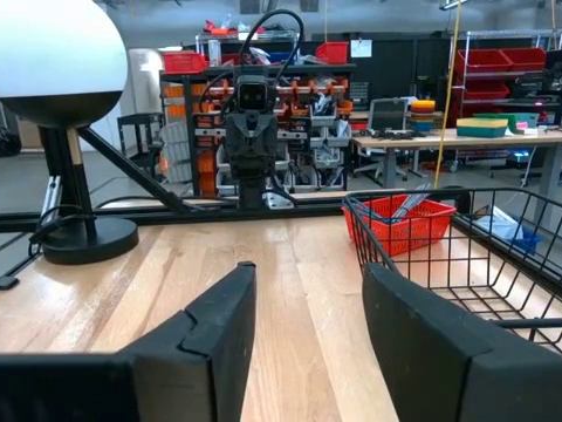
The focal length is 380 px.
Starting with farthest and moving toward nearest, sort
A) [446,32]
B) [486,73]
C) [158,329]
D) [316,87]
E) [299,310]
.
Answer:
[446,32] > [486,73] > [316,87] > [299,310] > [158,329]

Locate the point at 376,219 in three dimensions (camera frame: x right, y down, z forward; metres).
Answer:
(0.145, 0.013, 0.585)

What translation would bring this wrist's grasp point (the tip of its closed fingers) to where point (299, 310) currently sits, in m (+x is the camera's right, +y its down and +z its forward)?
(0.014, 0.099, 0.345)

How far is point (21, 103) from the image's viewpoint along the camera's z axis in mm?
526

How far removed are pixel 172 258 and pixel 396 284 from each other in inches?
21.83

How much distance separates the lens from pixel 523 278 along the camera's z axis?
514 mm

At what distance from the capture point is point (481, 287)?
493mm

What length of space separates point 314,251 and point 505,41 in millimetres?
5072

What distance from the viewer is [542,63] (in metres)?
3.775

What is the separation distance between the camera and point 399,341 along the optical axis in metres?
0.082

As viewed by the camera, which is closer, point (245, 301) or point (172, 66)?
point (245, 301)

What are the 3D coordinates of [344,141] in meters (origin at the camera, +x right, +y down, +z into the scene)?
(0.414, -0.453, 2.492)

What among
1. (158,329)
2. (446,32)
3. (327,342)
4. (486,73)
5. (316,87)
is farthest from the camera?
(446,32)

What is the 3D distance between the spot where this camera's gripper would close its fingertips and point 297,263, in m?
0.473

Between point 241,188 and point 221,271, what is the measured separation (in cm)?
24.4

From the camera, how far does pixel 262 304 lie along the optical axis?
1.532 ft

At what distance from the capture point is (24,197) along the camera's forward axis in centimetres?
315.1

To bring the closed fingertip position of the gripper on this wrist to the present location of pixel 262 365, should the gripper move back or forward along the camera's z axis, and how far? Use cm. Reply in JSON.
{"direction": "forward", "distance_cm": 25.3}

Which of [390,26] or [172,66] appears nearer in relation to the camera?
[172,66]

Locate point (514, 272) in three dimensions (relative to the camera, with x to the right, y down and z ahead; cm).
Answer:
(32.3, 8.5, 53.1)

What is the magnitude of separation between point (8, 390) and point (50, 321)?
48.6 cm

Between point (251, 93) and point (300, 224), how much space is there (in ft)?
0.869

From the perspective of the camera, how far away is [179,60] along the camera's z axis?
287.1cm

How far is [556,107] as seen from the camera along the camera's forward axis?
3482 mm

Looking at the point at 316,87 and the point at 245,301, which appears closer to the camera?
the point at 245,301

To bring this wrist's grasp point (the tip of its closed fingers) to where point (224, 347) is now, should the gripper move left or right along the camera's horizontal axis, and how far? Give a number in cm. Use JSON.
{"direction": "left", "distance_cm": 1.8}

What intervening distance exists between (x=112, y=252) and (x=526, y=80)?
4.276m
